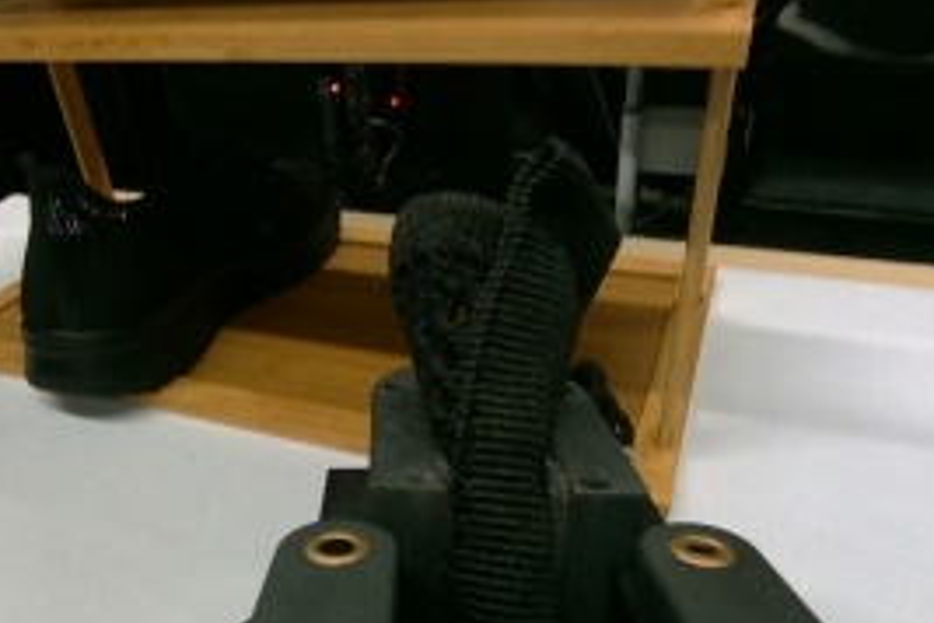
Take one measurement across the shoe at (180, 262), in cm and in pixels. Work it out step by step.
Real size: about 13.3 cm
Edges: (180, 145), (180, 372)
Size in the image = 372 - 145 = 227 px
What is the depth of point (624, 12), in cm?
25.0
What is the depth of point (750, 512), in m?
0.319
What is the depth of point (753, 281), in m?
0.477
